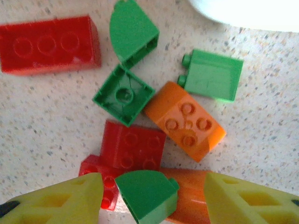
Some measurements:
Operator: Check if the green rounded brick near (147,193) is closer to camera than pixel (20,139). Write 1 for yes and 0 for no.
Robot: 1
Operator: Check whether the distance from the camera to pixel (272,66) is below 6.9 centimetres. Write 1 for yes and 0 for no.
Robot: 0
Operator: Need depth of pixel (156,12) from the camera.
Robot: 14.4 centimetres
